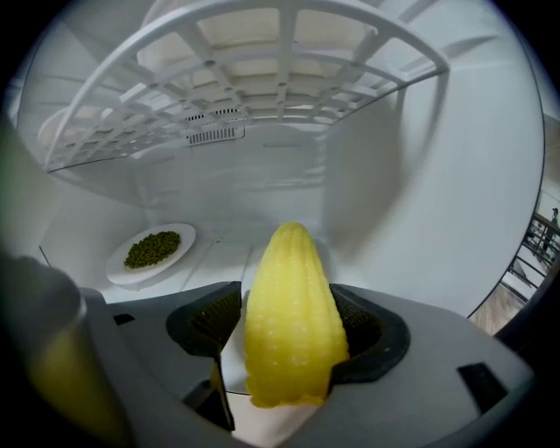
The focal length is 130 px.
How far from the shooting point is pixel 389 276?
2.95 inches

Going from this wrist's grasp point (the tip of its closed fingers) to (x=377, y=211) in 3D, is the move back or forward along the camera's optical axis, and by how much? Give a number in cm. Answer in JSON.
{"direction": "back", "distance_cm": 1.9}

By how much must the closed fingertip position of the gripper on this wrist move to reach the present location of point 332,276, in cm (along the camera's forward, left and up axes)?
(1.3, -5.8, -0.2)

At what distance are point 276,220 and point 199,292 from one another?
0.158m

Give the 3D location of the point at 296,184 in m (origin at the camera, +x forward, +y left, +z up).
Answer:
(0.188, -0.023, 0.054)

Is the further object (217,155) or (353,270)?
(217,155)

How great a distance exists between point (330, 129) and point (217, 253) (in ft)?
0.704

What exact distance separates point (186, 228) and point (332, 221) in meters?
0.224

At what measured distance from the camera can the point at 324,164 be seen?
0.175 meters

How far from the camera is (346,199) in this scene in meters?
0.131

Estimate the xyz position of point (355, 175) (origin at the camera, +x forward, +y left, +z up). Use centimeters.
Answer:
(11.0, -7.0, 4.3)

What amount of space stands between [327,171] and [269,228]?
0.390 ft

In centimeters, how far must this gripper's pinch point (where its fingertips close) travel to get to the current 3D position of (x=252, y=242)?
7.7

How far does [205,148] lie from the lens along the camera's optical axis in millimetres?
165

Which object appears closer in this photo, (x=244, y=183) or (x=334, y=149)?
(x=334, y=149)

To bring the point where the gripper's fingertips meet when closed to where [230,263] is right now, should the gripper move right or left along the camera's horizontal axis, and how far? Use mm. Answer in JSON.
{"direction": "left", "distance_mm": 49}

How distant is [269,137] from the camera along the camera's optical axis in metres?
0.164

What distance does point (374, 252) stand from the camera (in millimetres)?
93

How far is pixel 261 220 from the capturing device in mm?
209

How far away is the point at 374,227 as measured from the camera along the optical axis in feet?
0.300

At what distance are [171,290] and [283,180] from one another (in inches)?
7.51

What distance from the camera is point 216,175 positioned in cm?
18.2

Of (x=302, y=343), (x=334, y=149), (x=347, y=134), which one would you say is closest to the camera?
(x=302, y=343)

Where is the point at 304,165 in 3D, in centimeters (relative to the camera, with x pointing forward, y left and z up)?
(17.8, -3.3, 7.9)

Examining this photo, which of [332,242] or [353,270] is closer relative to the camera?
[353,270]

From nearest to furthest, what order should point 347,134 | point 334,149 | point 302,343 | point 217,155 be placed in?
point 302,343
point 347,134
point 334,149
point 217,155

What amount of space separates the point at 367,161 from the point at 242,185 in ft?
0.526
